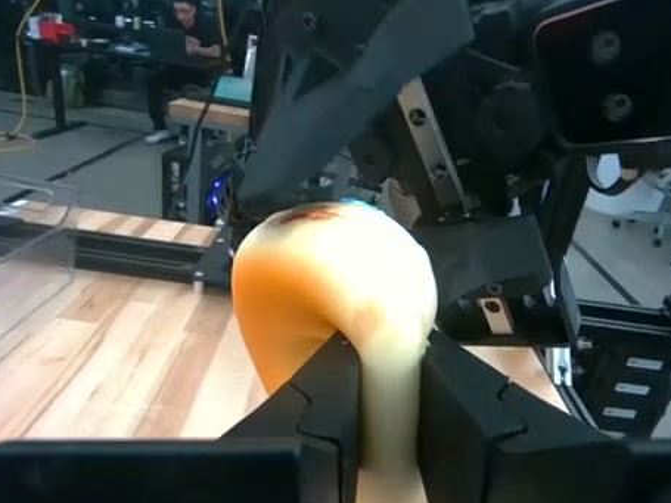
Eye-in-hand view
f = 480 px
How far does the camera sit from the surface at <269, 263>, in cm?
10.2 cm.
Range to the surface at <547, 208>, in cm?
56.5 cm.
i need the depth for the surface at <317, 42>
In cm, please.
13.8 cm.
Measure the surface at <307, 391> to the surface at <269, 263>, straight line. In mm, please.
37 mm.
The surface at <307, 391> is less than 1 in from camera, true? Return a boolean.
False
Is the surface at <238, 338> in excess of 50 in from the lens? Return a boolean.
False
